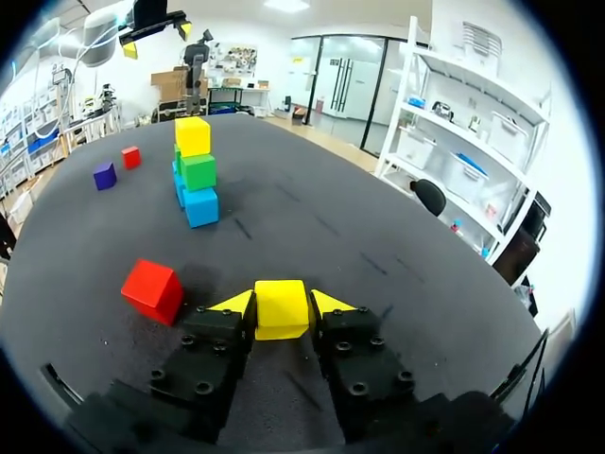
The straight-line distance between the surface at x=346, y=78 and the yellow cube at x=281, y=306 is 4.20 m.
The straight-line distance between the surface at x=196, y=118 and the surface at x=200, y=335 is 0.22 m.
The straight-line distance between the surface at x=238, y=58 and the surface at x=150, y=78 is 1.96 m.
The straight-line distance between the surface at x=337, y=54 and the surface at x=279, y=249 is 4.42 m.
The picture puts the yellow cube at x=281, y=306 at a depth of 0.10 m.
